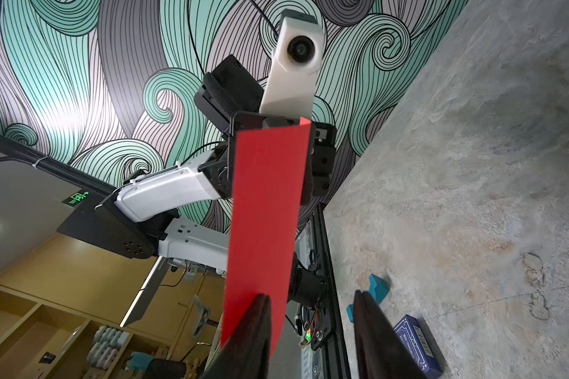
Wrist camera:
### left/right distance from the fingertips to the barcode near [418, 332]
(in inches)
right 5.2

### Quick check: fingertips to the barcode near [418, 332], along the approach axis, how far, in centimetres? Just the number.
11.2

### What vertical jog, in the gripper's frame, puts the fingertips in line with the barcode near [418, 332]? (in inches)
down 7.9

